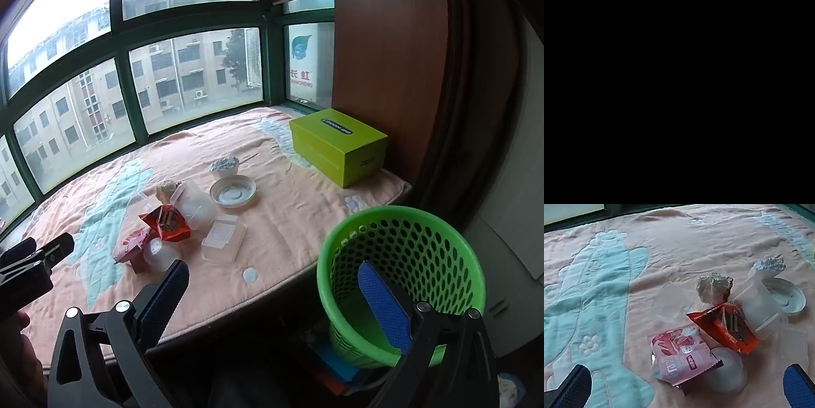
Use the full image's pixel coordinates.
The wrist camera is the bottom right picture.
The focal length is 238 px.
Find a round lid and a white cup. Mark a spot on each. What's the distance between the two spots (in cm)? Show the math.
Round lid: pixel (786, 298), depth ~ 40.9 cm
White cup: pixel (730, 371), depth ~ 28.9 cm
Offset in the image plane ~ 15.9 cm
Depth offset = 40.9 - 28.9 = 12.0 cm
Total distance = sqrt(offset in the image plane**2 + depth offset**2) = sqrt(15.9**2 + 12.0**2) = 19.9 cm
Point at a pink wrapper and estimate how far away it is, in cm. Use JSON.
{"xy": [680, 356], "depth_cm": 27.3}
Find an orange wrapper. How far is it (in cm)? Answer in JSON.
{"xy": [726, 327], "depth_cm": 29.9}
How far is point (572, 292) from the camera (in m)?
0.425
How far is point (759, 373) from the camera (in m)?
0.303
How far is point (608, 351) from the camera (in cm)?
33.0
